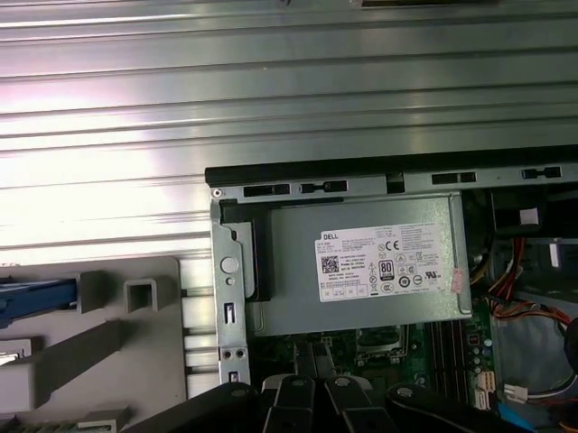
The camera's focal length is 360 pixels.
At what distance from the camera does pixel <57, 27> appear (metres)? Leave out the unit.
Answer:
0.382
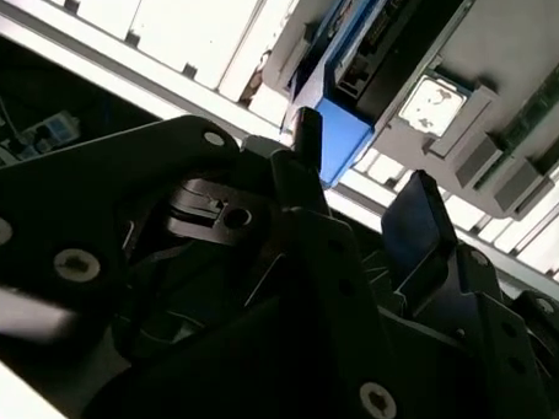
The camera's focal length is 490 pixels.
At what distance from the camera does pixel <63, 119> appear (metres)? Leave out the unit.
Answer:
1.233
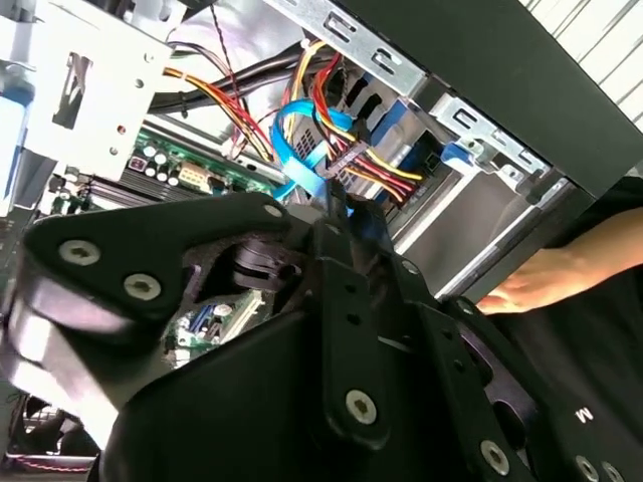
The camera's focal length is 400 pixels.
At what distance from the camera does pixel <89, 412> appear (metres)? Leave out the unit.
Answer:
0.067
